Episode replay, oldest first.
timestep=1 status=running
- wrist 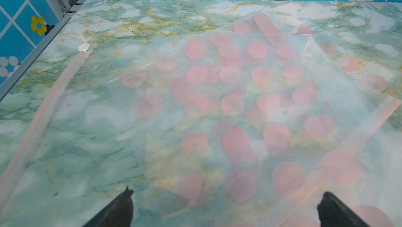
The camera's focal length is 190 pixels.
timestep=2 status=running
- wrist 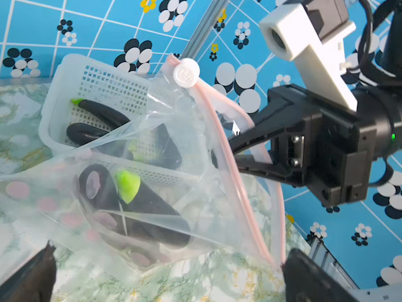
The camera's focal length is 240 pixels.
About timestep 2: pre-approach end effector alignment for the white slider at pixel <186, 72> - Right: 13 millimetres; up: 49 millimetres
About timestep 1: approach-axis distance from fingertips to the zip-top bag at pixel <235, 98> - 142 millimetres
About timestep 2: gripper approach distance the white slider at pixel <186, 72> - 88 millimetres
